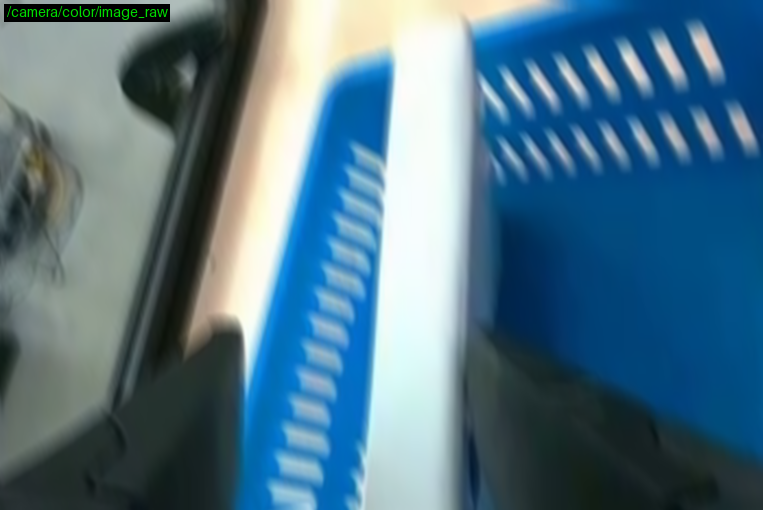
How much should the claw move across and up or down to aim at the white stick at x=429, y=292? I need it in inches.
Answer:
right 0.5; up 0.3
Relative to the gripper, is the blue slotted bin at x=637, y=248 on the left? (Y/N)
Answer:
N
